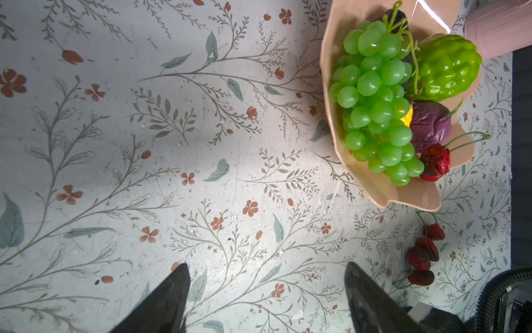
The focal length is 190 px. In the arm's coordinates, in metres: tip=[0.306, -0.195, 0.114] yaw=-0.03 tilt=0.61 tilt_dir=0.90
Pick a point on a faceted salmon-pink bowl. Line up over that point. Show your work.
Faceted salmon-pink bowl: pixel (403, 196)
Spot straight below the gripper: (225, 222)
Error right in the image ≈ 0.193 m
Error up in the image ≈ 0.021 m
Image right, in the arm's axes = (cos(yaw), sin(yaw)) = (cos(-0.03), sin(-0.03)) = (1.000, -0.030)
Image up, in the arm's axes = (-sin(yaw), cos(yaw)) = (0.030, 1.000)
Move = error right × image right + error up × image up = 0.193 × (1.000, -0.030) + 0.021 × (0.030, 1.000) = (0.194, 0.015) m
Target = tip + move = (0.306, -0.195) + (0.194, 0.015) = (0.500, -0.180) m
Length of the move = √(0.194² + 0.015²) = 0.195 m
Lined up already (within 0.02 m)? 0.195 ≥ 0.02, so no
